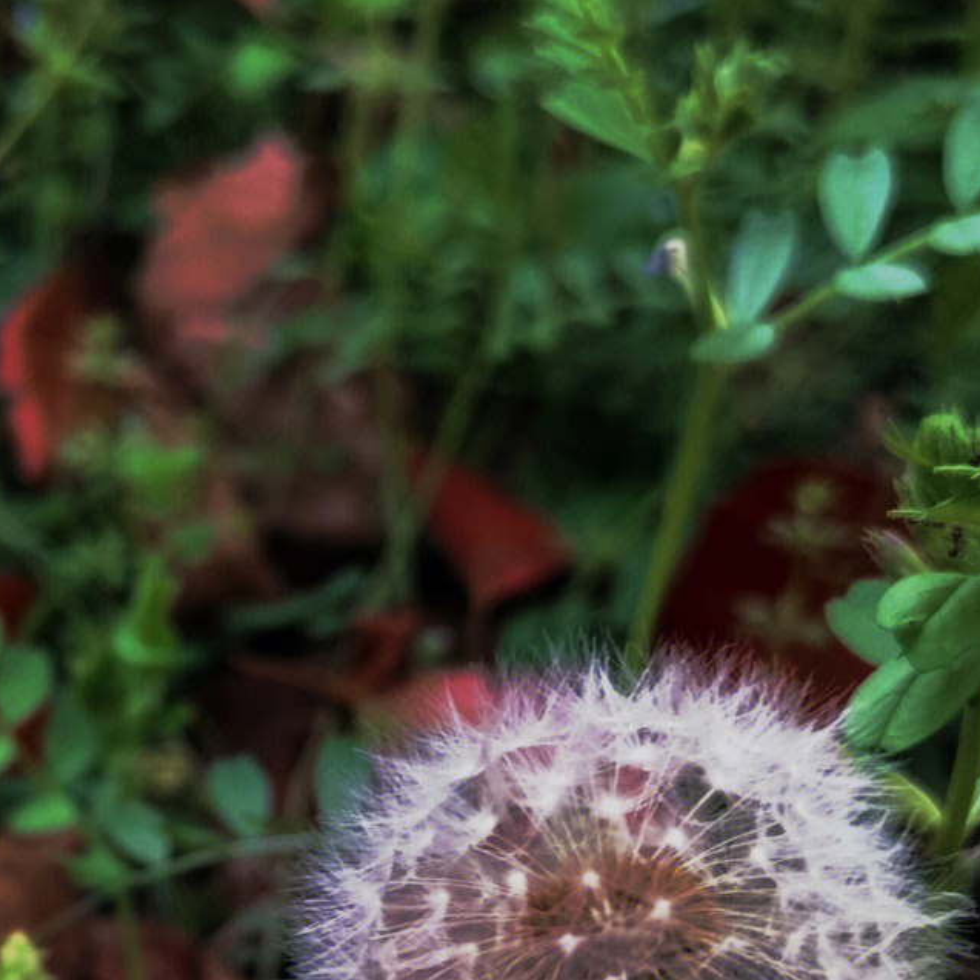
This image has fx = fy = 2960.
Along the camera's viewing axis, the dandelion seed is 0.204 m out.
